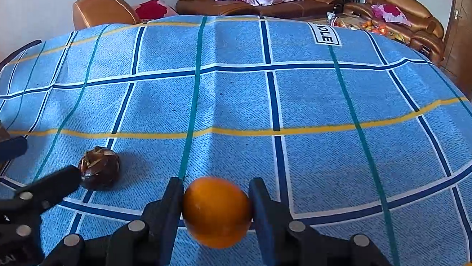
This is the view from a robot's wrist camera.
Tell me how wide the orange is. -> 1.3 inches.
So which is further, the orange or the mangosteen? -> The mangosteen.
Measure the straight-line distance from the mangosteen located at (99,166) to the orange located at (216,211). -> 4.2 inches.
